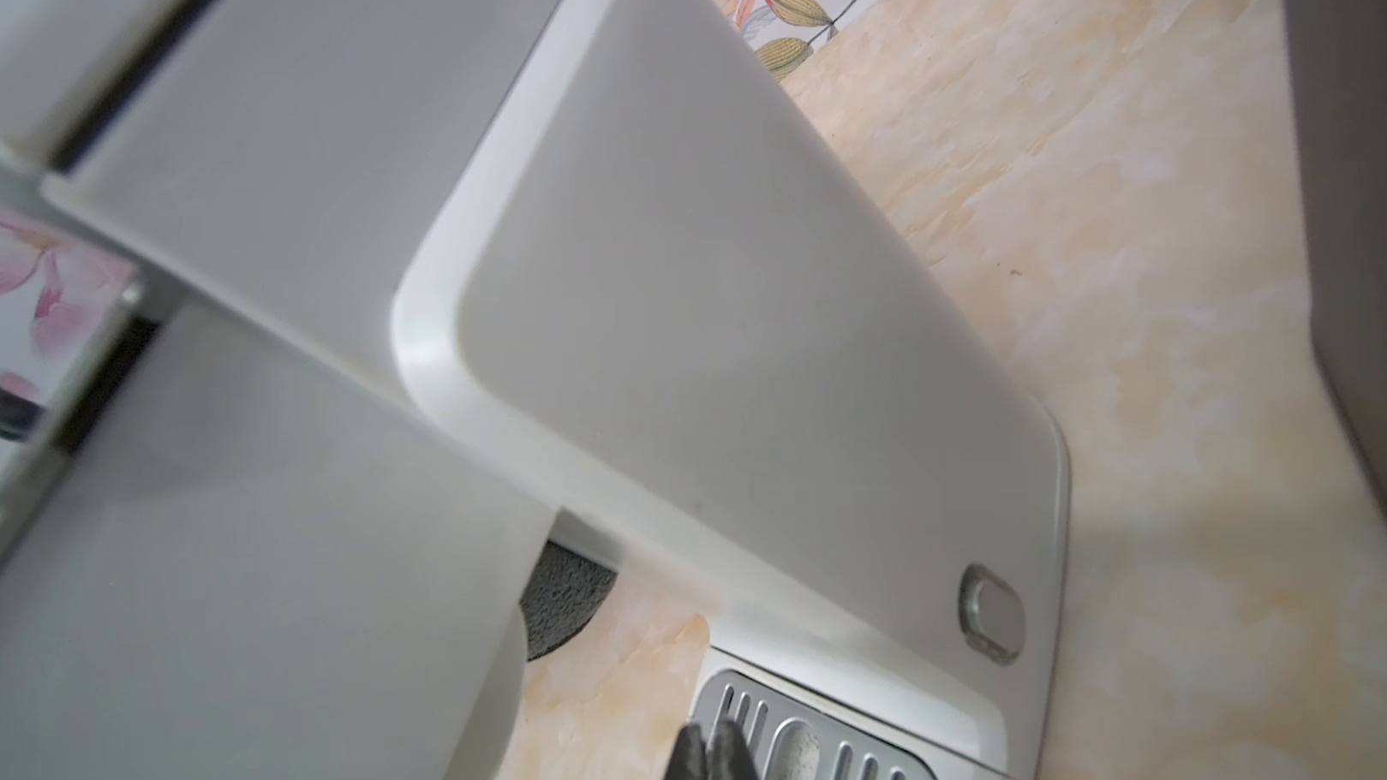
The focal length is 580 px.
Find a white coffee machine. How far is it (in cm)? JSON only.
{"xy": [529, 296], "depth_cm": 7.8}
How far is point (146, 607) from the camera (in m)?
0.07
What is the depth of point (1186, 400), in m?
0.18
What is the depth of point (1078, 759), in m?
0.16
